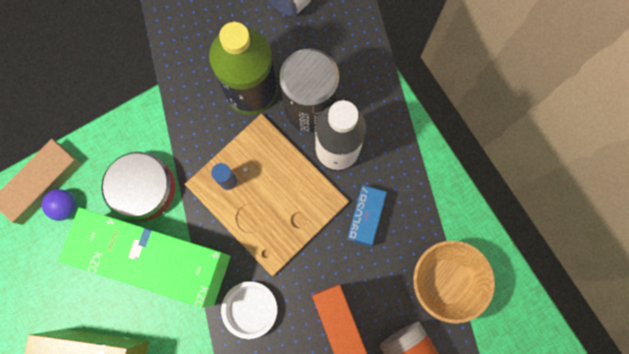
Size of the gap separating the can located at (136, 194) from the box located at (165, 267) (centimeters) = 0.5
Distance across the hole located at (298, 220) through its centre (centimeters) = 2.1
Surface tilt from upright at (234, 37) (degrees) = 90
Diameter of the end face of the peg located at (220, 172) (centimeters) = 2.3
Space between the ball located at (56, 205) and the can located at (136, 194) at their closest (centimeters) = 3.7
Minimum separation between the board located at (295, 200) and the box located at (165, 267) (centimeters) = 2.1
